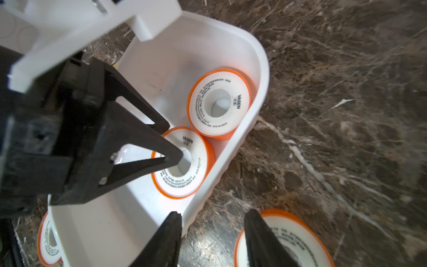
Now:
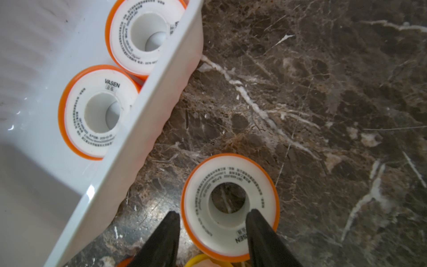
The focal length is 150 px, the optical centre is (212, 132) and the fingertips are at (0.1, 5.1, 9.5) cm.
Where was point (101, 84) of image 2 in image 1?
[180, 140]
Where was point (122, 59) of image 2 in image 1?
[196, 122]
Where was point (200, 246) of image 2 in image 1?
out of view
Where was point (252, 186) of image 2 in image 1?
[306, 254]
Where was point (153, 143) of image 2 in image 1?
[213, 189]
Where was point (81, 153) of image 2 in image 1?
[161, 190]
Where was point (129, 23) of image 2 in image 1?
[203, 96]
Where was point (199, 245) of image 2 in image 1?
out of view
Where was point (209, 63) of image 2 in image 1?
[263, 123]
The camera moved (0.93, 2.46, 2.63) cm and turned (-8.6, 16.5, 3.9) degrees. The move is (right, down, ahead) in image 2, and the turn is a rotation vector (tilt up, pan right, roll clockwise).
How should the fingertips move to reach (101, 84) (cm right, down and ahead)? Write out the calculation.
Match in image 1: (180, 140)
Lens distortion: small, but non-square pixels can throw off triangulation
Estimated depth ≈ 12.3 cm
Right of the camera ≈ -9.2 cm
Down from the camera ≈ -3.7 cm
From the fingertips = (right, down, depth) − fingertips = (-9.2, -3.7, 12.3) − (0.1, 5.1, 9.5) = (-9.3, -8.8, 2.8) cm
Between the fingers? no
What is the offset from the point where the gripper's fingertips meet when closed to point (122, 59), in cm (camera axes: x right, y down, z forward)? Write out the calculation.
Match in image 1: (196, 122)
Lens distortion: small, but non-square pixels can throw off triangulation
Estimated depth ≈ 12.2 cm
Right of the camera ≈ -7.4 cm
Down from the camera ≈ -5.6 cm
From the fingertips = (right, down, depth) − fingertips = (-7.4, -5.6, 12.2) − (0.1, 5.1, 9.5) = (-7.5, -10.7, 2.7) cm
Between the fingers? no
